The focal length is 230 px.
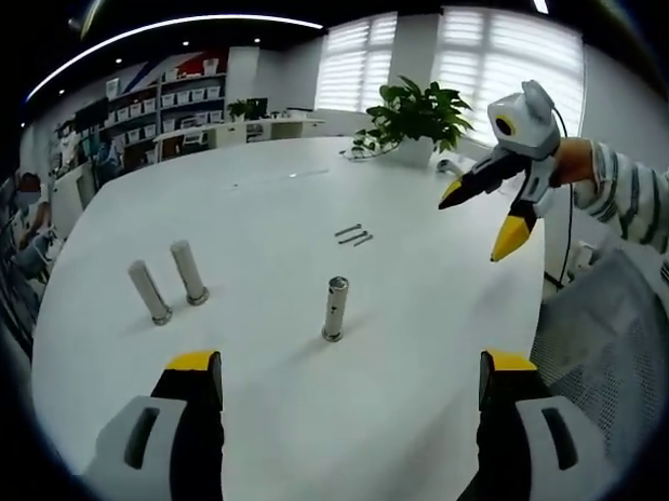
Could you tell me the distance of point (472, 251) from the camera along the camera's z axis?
33.4cm

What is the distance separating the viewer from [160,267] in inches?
9.22

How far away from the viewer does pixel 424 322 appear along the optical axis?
8.29 inches

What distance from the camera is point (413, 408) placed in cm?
13.7

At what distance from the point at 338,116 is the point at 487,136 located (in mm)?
2402

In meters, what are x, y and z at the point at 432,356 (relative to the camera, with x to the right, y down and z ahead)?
(0.088, 0.096, 0.177)

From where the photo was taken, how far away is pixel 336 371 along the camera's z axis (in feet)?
0.535

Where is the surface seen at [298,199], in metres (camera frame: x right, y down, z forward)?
(-0.068, -0.098, 0.426)

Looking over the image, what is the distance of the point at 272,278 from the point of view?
24.5 cm

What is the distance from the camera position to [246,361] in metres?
0.161

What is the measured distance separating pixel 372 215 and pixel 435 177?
465mm

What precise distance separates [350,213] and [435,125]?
59.3 cm

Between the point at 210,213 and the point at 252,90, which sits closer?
the point at 210,213

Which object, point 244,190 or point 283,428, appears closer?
point 283,428

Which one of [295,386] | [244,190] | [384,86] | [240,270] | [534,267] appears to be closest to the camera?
[295,386]

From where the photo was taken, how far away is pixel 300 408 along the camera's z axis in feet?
0.442

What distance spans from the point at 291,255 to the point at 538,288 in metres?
0.396
